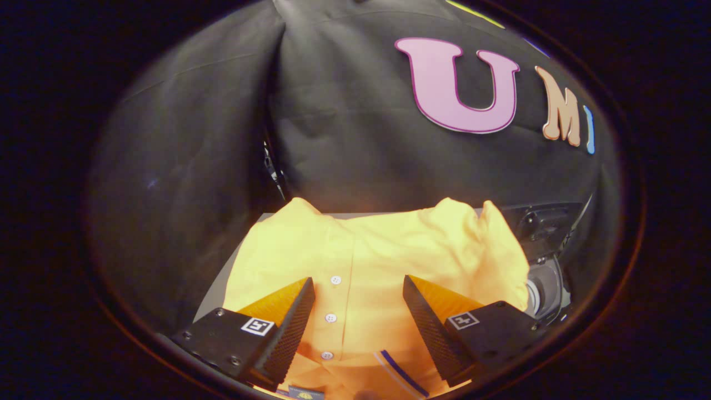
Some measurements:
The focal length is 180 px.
1. Need to know if the point at (344, 187) is further from the camera than the point at (309, 114). Write 1 for yes and 0 for no.
1
2. Compute the depth of the point at (366, 101) in camera coordinates. (in cm) Digits only.
35.3
3. Quick one: depth of the point at (398, 160)? (in cm) Digits only.
44.3
4. What's the z-distance of the point at (324, 168) from the camera? (in cm) Digits only.
48.2
5. How far does the point at (366, 101) sit from the point at (324, 168)? (in cm) Digits only.
23.4
6. If I'm looking through this camera, how far away is the point at (353, 175)? (in cm) Digits only.
48.8
7. quick q: the point at (302, 168) under 30 centimetres from the cam? Write 1 for yes and 0 for no.
0
